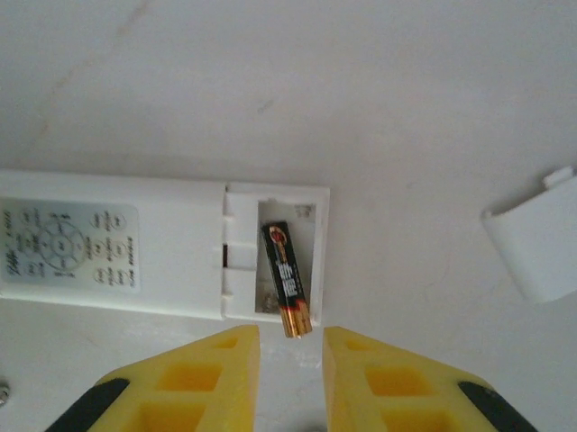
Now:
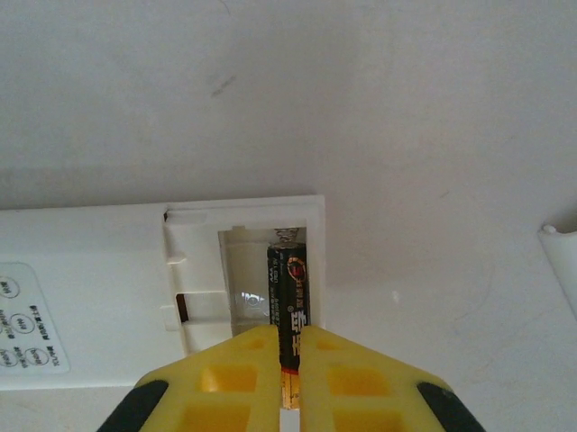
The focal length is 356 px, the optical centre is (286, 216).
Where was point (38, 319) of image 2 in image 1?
[130, 248]
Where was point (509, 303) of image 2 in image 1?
[466, 276]
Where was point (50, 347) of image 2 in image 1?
[131, 271]
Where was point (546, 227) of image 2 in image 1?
[486, 212]
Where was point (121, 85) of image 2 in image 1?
[204, 104]
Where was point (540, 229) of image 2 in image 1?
[482, 215]
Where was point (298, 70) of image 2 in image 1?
[312, 99]
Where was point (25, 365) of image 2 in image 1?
[111, 283]
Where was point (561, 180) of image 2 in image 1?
[491, 178]
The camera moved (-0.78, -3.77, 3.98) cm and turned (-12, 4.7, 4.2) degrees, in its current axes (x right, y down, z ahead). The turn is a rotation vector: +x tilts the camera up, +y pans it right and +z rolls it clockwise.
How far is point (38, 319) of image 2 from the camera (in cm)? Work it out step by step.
Same point in image 1: (130, 248)
Lens distortion: small
Without the rotation = (130, 248) rotated by (12, -4.7, -4.2) degrees = (94, 186)
Disparity in y = 186 - 319 = -133 px
Pixels from centre = 186 - 216 = -30 px
Depth = (focal length · move down - pixels from centre · move ahead) / disparity = (356 · (-3.77) - (-30) · 3.98) / (-133) = (-1342.12 - (-119.4)) / (-133) = -1222.72 / (-133) = 9.2 cm
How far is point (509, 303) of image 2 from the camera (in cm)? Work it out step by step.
Same point in image 1: (466, 276)
Lens distortion: small
Without the rotation = (466, 276) rotated by (12, -4.7, -4.2) degrees = (430, 188)
Disparity in y = 188 - 303 = -115 px
Pixels from centre = 188 - 216 = -28 px
Depth = (focal length · move down - pixels from centre · move ahead) / disparity = (356 · (-3.77) - (-28) · 3.98) / (-115) = (-1342.12 - (-111.44)) / (-115) = -1230.68 / (-115) = 10.7 cm
